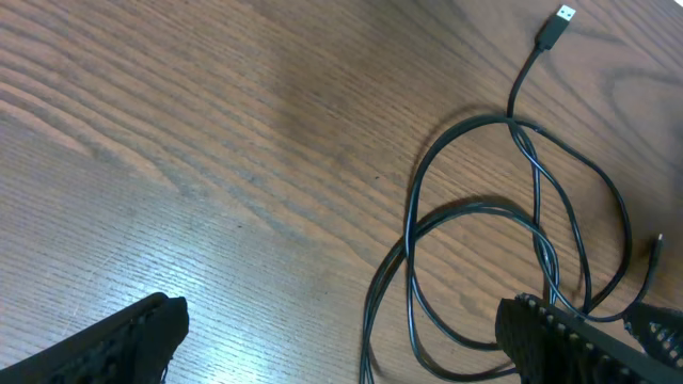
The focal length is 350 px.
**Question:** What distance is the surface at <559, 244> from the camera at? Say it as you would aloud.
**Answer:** thirty-two centimetres

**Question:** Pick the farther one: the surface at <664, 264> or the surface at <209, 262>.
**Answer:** the surface at <664, 264>

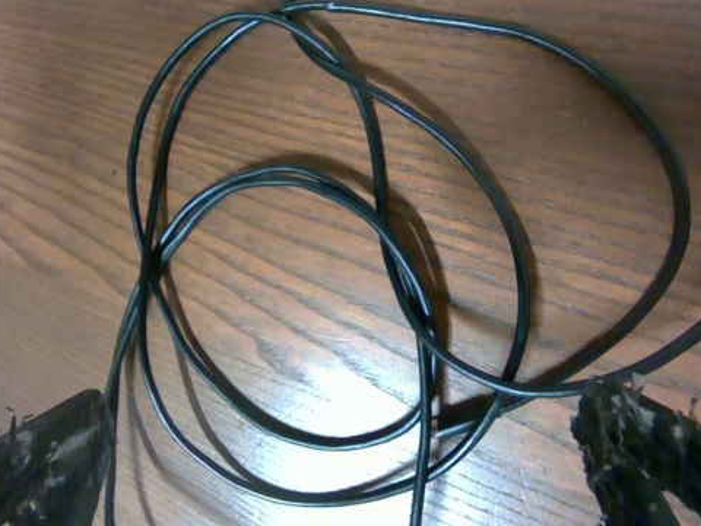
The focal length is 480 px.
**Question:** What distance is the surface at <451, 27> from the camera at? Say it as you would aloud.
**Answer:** twenty centimetres

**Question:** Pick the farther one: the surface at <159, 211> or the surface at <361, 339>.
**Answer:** the surface at <159, 211>

